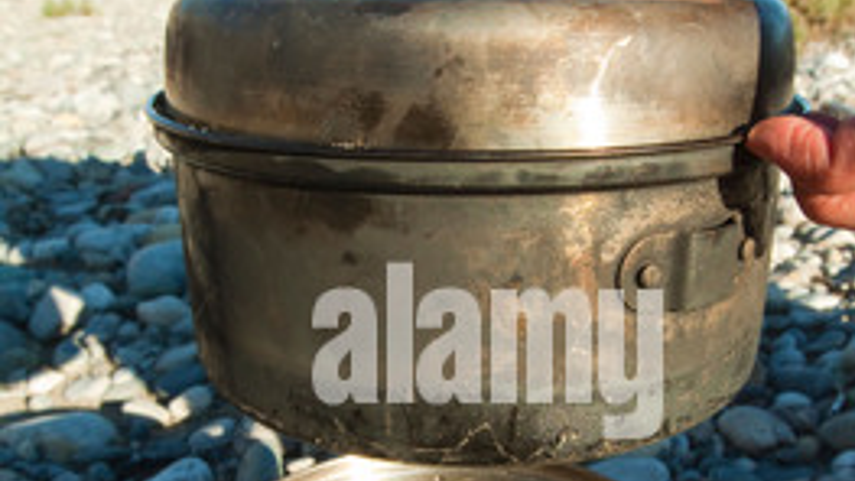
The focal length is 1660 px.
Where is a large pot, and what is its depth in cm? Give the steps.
Pixel: (476, 203)
Endpoints: (183, 196), (768, 209)
Span in pixels = √((768 − 183)² + (209 − 196)²) = 585 px
Physical span ≈ 17.7 cm
Depth = focal length × physical span ÷ span in pixels = 1660 × 17.7 ÷ 585 = 50.2 cm
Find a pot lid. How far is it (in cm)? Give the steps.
Pixel: (473, 56)
Endpoints: (167, 63), (791, 56)
Span in pixels = √((791 − 167)² + (63 − 56)²) = 624 px
Physical span ≈ 18.6 cm
Depth = focal length × physical span ÷ span in pixels = 1660 × 18.6 ÷ 624 = 49.5 cm
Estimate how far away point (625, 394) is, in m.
0.517
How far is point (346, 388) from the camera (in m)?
0.514
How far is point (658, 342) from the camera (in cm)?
51.7
